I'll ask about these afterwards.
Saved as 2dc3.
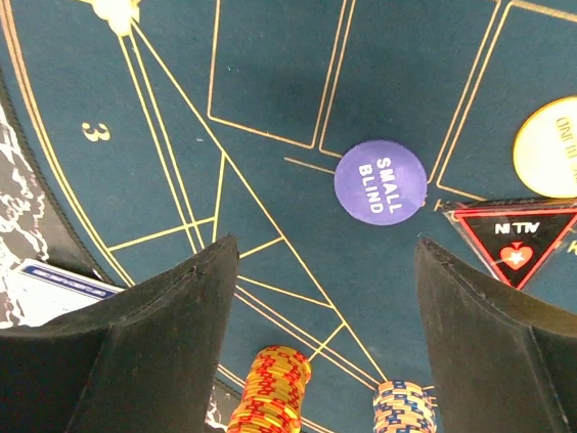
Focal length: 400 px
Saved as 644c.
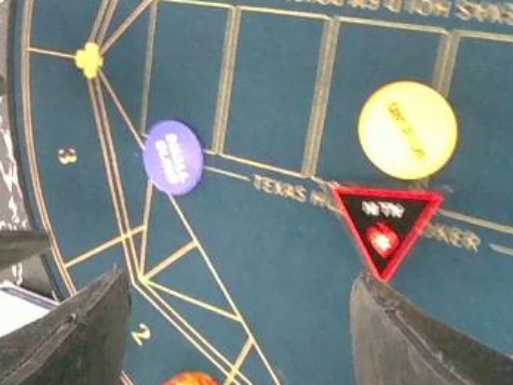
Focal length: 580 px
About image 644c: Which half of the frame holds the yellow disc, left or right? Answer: Right
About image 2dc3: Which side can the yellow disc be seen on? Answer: Right
